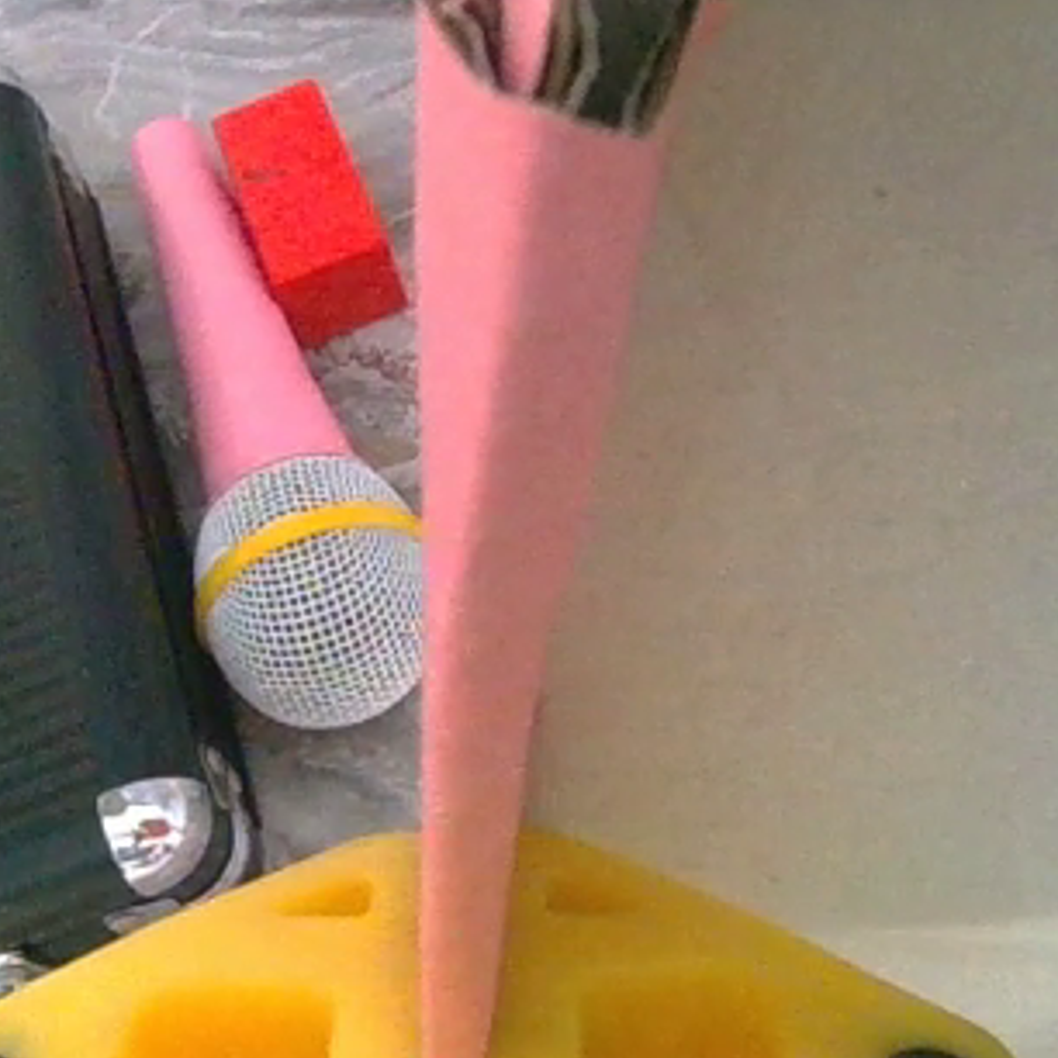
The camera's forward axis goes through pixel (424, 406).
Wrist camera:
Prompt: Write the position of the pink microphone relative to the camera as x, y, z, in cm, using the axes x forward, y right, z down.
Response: (26.5, -2.2, 2.7)

